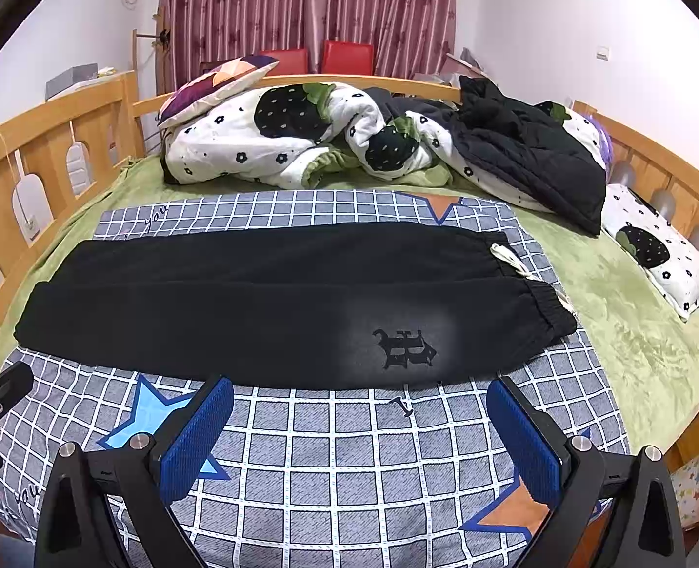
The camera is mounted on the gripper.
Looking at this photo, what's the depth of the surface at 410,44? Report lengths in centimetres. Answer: About 182.3 cm.
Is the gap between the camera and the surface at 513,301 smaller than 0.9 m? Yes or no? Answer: Yes.
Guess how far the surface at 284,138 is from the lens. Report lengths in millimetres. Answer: About 627 mm.
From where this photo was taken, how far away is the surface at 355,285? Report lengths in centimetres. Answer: About 40.6 cm.
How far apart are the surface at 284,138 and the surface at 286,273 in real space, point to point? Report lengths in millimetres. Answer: About 365 mm.
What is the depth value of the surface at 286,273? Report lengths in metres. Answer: About 0.457 m.
